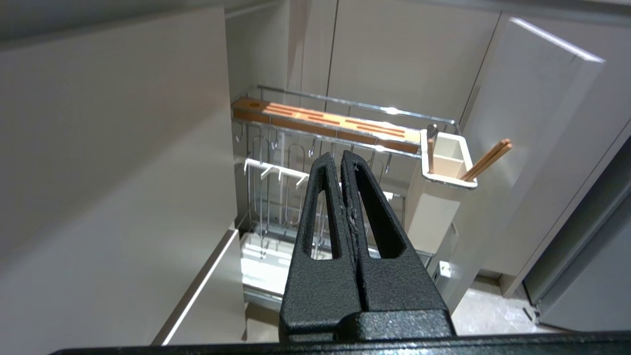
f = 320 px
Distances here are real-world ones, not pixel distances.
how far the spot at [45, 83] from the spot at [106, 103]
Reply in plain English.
Going straight from the spot at [45, 83] to the spot at [106, 103] covers 48 millimetres.

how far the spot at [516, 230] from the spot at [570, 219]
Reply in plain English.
Going straight from the spot at [516, 230] to the spot at [570, 219] covers 130 millimetres.

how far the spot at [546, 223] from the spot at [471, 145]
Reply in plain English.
Going straight from the spot at [546, 223] to the spot at [471, 145] covers 419 millimetres.

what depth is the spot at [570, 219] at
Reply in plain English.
The depth of the spot at [570, 219] is 820 millimetres.

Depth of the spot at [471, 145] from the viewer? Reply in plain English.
Along the camera's viewing axis, the spot at [471, 145] is 598 millimetres out.

